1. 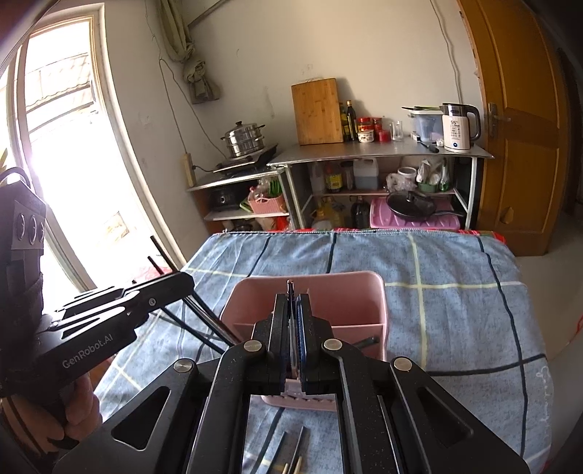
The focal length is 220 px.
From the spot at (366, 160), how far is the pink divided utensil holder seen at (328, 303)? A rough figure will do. 128 centimetres
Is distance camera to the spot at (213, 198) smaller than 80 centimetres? No
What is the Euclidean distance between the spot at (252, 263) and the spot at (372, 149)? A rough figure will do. 94 centimetres
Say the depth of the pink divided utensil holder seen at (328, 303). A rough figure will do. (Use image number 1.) 22 centimetres
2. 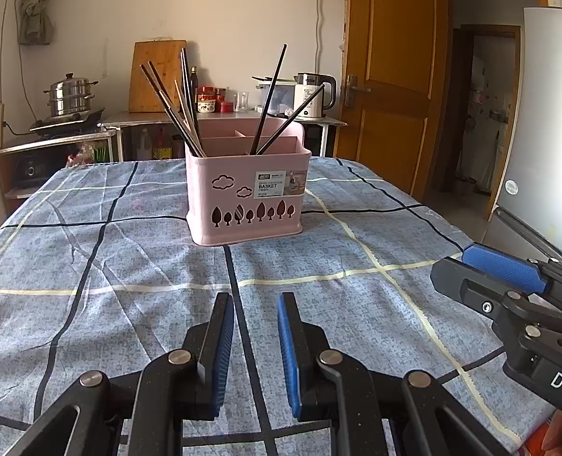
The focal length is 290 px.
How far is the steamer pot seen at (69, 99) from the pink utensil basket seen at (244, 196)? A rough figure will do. 136 centimetres
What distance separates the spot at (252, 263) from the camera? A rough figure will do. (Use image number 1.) 49 centimetres
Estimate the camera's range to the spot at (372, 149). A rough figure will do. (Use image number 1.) 105 centimetres
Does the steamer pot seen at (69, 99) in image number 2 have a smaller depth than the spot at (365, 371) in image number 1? No
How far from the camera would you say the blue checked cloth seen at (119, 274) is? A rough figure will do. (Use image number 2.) 27 centimetres
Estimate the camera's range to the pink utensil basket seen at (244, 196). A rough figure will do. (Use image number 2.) 34 centimetres
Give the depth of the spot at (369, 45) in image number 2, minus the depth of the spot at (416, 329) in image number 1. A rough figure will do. 106 centimetres
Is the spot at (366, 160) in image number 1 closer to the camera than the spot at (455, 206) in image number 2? Yes
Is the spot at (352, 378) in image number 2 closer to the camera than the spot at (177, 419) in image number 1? No
